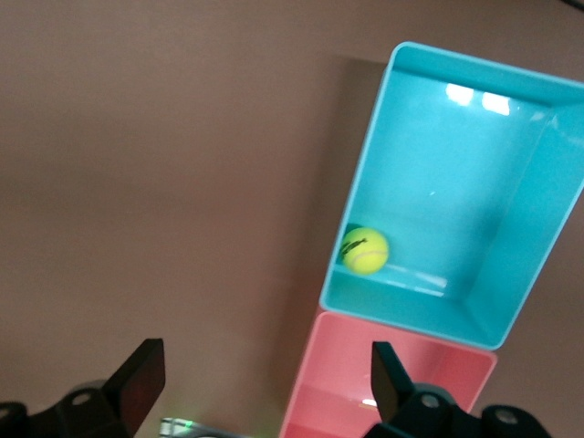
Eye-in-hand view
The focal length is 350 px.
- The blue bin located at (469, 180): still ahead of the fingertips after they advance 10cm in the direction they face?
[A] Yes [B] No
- A
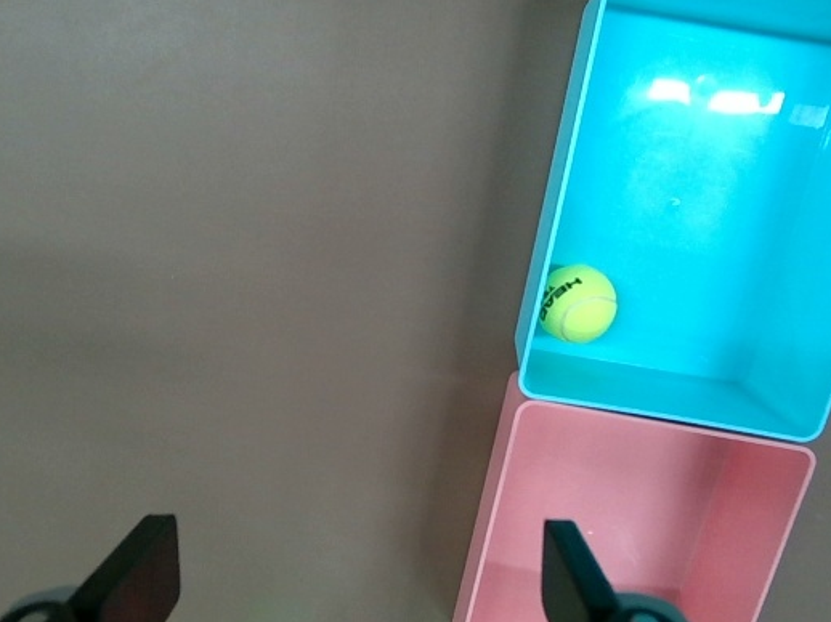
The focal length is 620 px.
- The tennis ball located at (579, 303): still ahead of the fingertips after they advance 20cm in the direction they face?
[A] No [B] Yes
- B
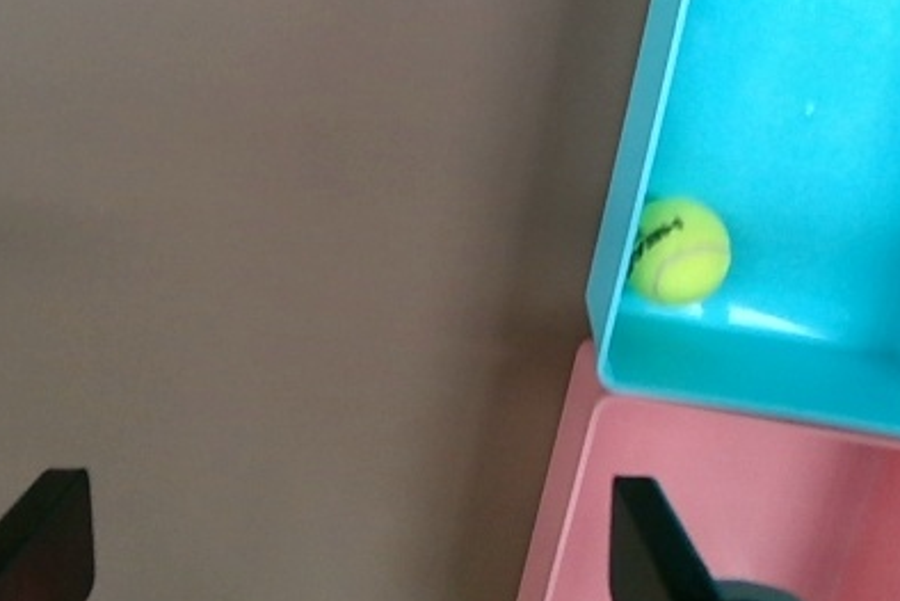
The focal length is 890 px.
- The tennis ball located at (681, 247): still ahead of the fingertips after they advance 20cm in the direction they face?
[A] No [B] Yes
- B
